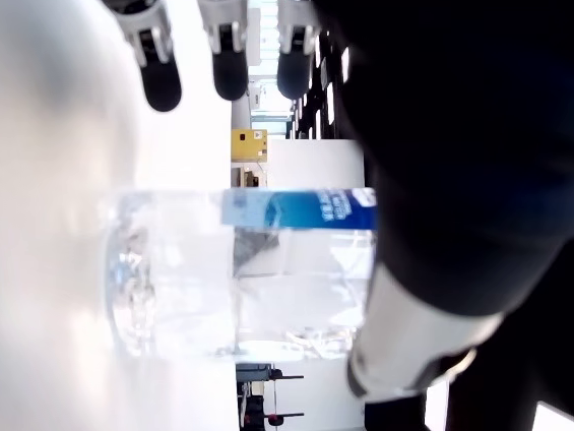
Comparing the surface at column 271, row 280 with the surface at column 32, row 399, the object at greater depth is the surface at column 271, row 280.
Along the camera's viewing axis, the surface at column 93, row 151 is 111 millimetres out.
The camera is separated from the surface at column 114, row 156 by 128 millimetres.
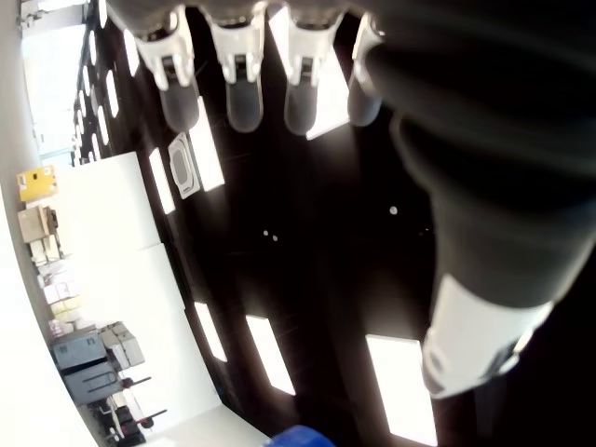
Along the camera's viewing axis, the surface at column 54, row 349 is 3319 millimetres out.
